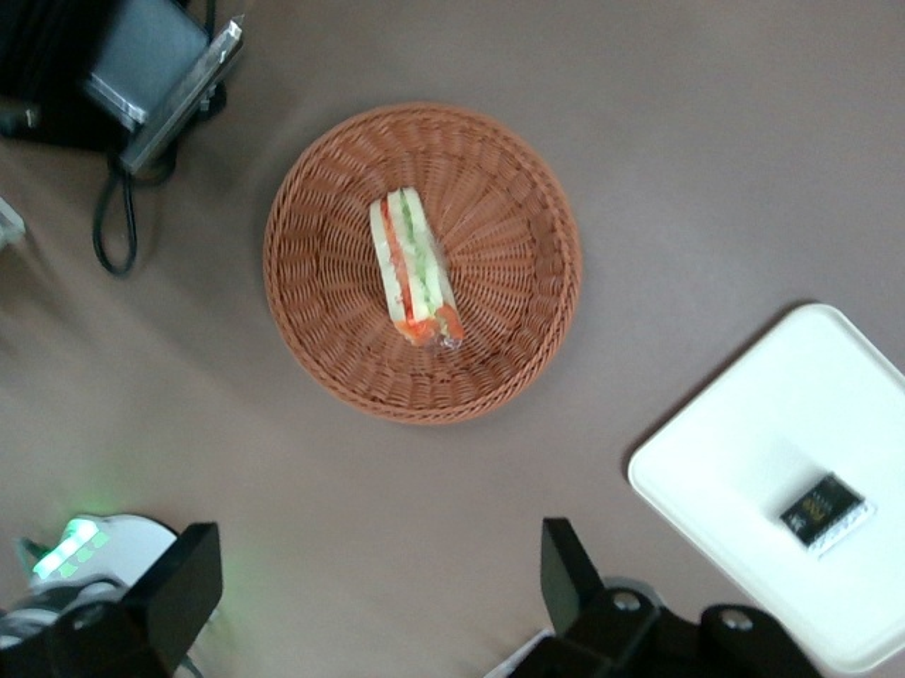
From the image, the width of the basket at pixel (523, 240) is estimated at twenty-nine centimetres.
